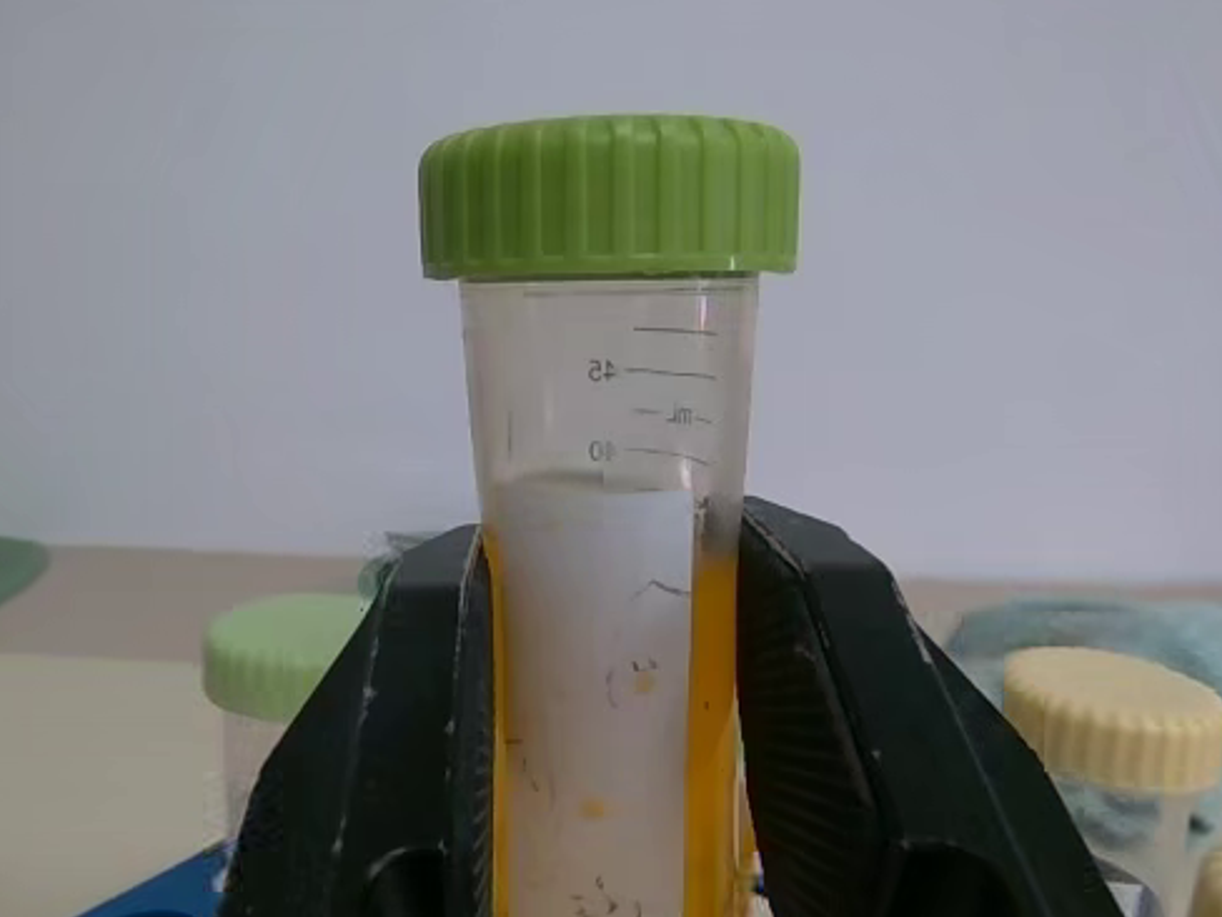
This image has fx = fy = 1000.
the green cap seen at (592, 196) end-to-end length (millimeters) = 31
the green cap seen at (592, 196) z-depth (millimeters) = 74
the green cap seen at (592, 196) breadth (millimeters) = 12
